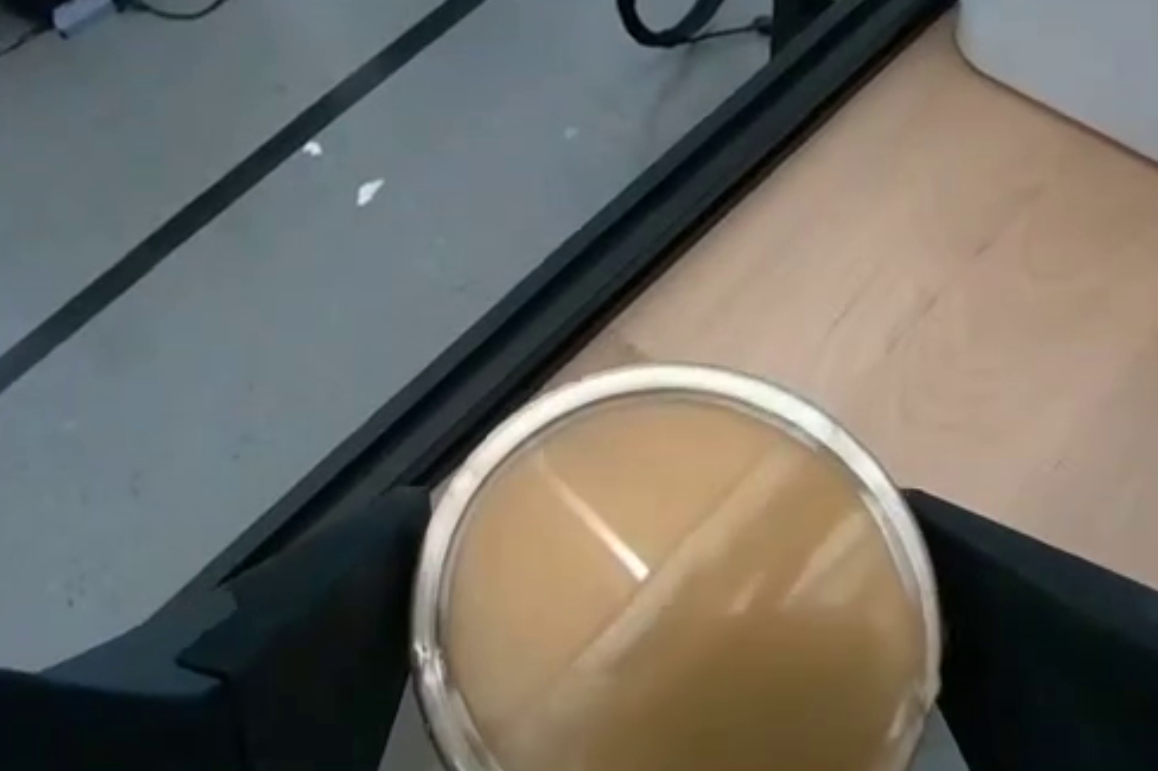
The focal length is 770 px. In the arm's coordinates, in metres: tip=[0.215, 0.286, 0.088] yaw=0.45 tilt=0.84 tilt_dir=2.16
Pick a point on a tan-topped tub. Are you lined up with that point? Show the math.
Tan-topped tub: at (679, 587)
Spot straight below the gripper: (658, 532)
Error right in the picture ≈ 0.004 m
Error up in the picture ≈ -0.013 m
Picture right, in the arm's axes = (cos(yaw), sin(yaw)) = (cos(0.45), sin(0.45)) = (0.900, 0.435)
Picture up, in the arm's axes = (-sin(yaw), cos(yaw)) = (-0.435, 0.900)
Move = error right * picture right + error up * picture up = 0.004 * (0.900, 0.435) + (-0.013) * (-0.435, 0.900) = (0.009, -0.010) m
New position = tip + move = (0.215, 0.286) + (0.009, -0.010) = (0.224, 0.276) m
Distance to move = sqrt(0.009^2 + (-0.010)^2) = 0.013 m
Lined up (within 0.02 m)? 0.013 < 0.02, so yes
